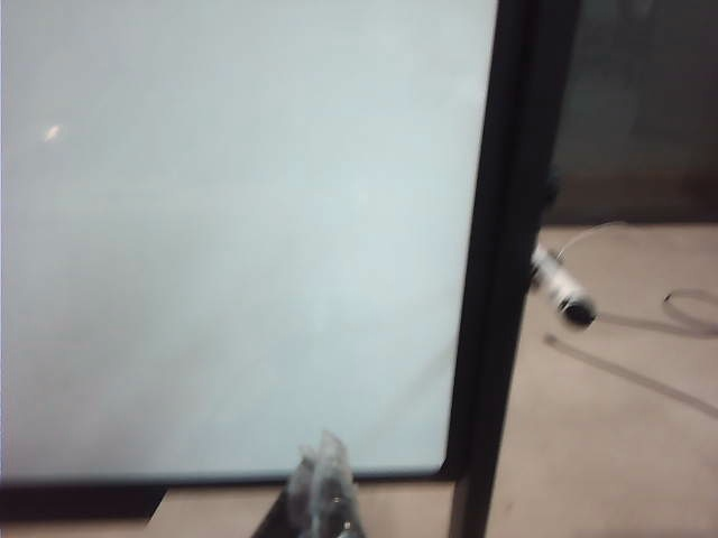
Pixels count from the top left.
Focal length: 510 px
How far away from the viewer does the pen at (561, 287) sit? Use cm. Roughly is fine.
About 27 centimetres.
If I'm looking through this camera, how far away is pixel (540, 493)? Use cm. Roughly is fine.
About 115 centimetres.
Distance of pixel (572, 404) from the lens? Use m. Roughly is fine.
About 1.43 metres.
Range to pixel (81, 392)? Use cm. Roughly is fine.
About 35 centimetres.
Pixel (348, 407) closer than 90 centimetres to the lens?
Yes.
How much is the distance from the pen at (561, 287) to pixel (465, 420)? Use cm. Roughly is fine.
About 14 centimetres.
